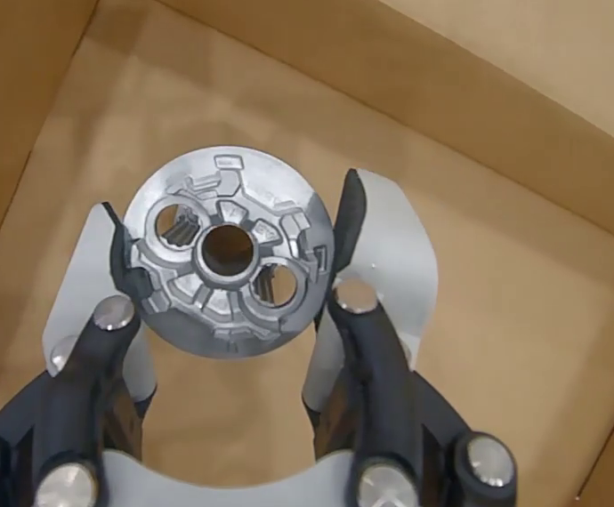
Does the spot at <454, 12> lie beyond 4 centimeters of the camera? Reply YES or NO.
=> YES
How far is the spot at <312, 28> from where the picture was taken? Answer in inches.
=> 4.9 inches
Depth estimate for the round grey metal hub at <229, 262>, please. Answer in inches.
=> 4.3 inches
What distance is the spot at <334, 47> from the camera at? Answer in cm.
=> 13.4 centimeters
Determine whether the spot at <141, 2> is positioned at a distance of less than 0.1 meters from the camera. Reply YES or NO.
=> NO
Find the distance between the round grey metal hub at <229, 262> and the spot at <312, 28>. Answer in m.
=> 0.076 meters
